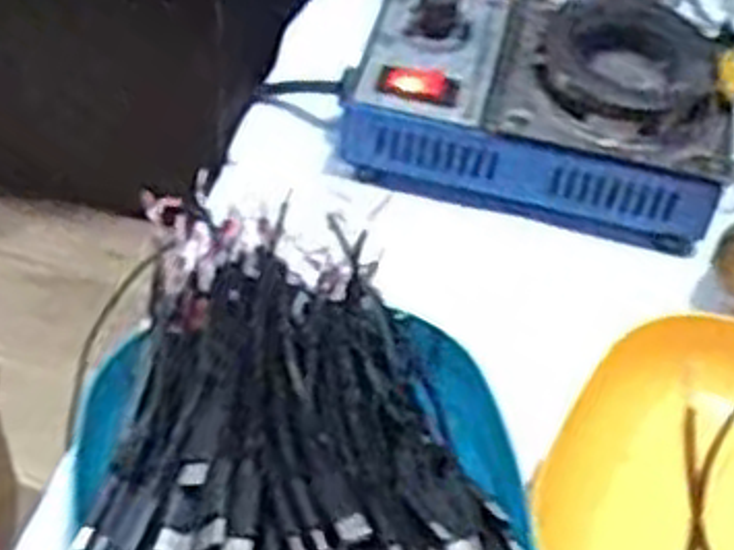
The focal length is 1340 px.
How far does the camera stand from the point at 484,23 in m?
0.553

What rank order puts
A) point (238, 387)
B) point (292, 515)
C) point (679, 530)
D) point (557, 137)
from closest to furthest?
point (292, 515)
point (238, 387)
point (679, 530)
point (557, 137)

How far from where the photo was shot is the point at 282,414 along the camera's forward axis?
0.383 m

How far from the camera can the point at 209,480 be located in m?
0.365

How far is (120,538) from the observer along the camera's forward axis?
373 mm

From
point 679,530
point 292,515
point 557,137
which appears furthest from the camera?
point 557,137

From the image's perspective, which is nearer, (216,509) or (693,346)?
(216,509)

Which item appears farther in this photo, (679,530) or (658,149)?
(658,149)

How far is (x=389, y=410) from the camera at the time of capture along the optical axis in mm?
409

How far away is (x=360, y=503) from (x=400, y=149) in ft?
0.655

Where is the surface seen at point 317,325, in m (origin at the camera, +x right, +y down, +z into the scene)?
(-0.016, 0.016, 0.418)

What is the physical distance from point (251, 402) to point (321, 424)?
21mm

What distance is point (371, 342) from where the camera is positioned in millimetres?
430

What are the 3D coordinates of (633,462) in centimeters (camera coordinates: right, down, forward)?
(9.1, 6.3, 45.7)

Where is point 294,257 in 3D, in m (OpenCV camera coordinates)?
(-0.025, -0.006, 0.454)

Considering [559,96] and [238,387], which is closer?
[238,387]

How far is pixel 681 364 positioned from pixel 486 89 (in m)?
0.132

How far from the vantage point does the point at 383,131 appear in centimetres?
52.0

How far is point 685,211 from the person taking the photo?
51.7 centimetres

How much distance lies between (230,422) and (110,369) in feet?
0.241

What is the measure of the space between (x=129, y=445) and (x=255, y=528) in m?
0.068

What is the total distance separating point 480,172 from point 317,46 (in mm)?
125

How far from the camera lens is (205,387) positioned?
0.399m
